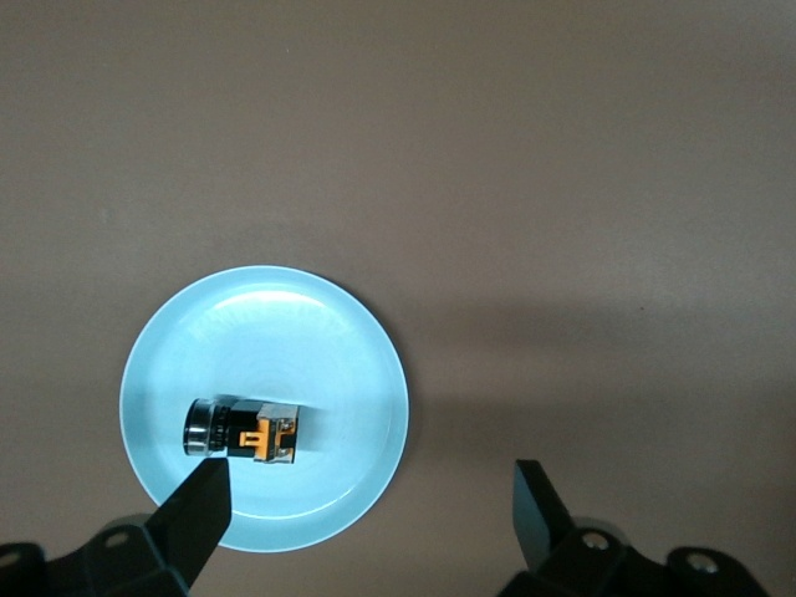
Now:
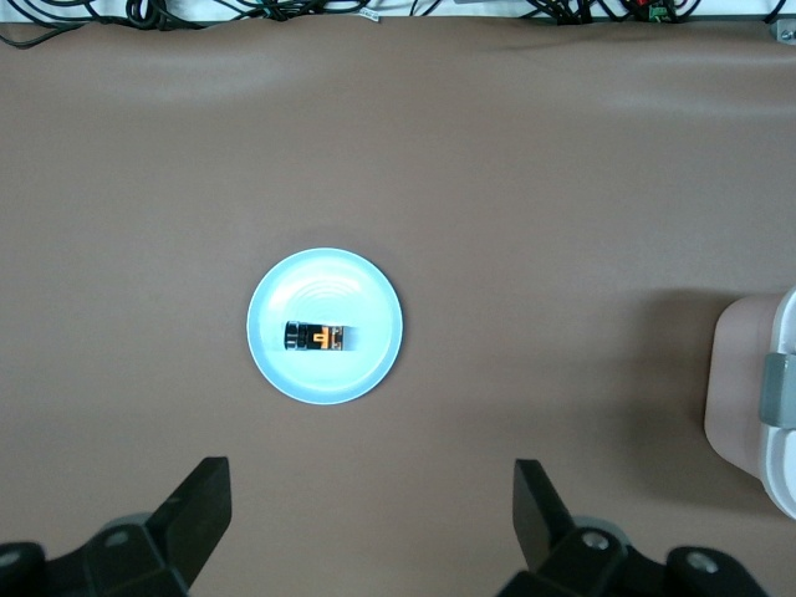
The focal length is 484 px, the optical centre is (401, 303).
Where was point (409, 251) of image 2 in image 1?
[422, 275]
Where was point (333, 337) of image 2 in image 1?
[278, 439]
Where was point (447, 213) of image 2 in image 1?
[492, 207]
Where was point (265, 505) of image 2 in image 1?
out of view
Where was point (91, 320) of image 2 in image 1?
out of view
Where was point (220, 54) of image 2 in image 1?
out of view
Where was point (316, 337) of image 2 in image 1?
[245, 438]
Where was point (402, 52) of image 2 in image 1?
out of view
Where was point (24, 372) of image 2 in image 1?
out of view
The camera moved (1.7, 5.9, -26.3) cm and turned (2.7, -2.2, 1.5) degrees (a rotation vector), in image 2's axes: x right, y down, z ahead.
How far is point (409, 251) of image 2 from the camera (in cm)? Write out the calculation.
In image 1: (422, 275)
Lens distortion: small
With the camera's turn undone = (422, 275) rotated by (-2.7, 2.2, -1.5) degrees = (440, 297)
Shift in y = 297 - 251 = 46 px
Pixels from centre = 297 - 303 = -6 px
Depth = (focal length * move down - pixels from centre * move ahead) / shift = (484 * 5.9 - (-6) * (-26.3)) / 46 = (2855.6 - 157.8) / 46 = 2697.8 / 46 = 58.6 cm
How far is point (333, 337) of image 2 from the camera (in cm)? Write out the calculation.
In image 1: (278, 439)
Lens distortion: small
With the camera's turn undone = (278, 439) rotated by (-2.7, 2.2, -1.5) degrees = (300, 466)
Shift in y = 466 - 337 = 129 px
Pixels from centre = 466 - 303 = 163 px
Depth = (focal length * move down - pixels from centre * move ahead) / shift = (484 * 5.9 - 163 * (-26.3)) / 129 = (2855.6 - (-4286.9)) / 129 = 7142.5 / 129 = 55.4 cm
